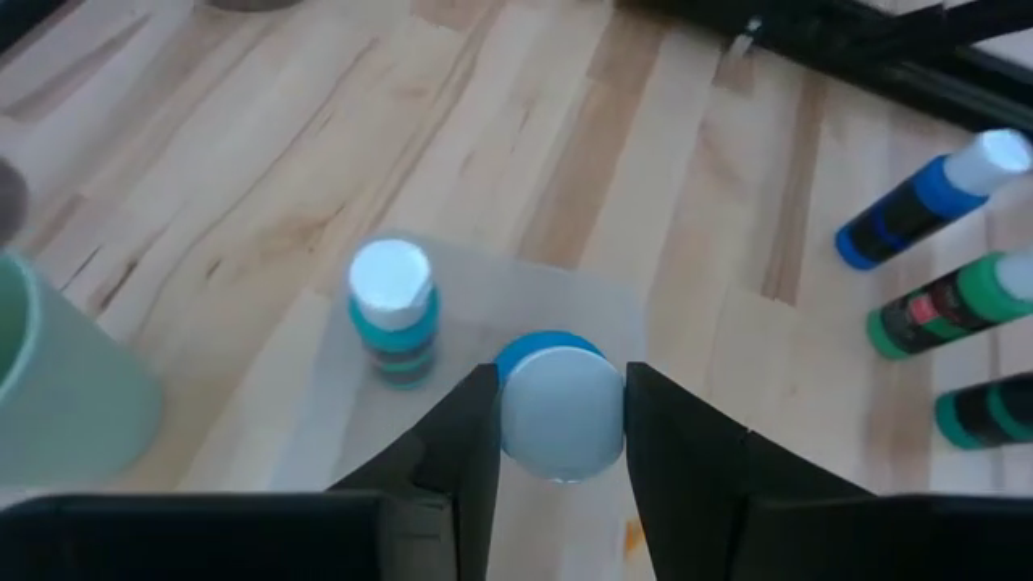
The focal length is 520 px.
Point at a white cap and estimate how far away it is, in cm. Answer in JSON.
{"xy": [389, 271], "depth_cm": 17.3}
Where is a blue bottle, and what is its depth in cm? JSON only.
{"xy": [953, 186], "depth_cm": 26.7}
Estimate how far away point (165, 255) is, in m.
0.270
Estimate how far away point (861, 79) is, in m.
0.399
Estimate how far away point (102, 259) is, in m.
0.264
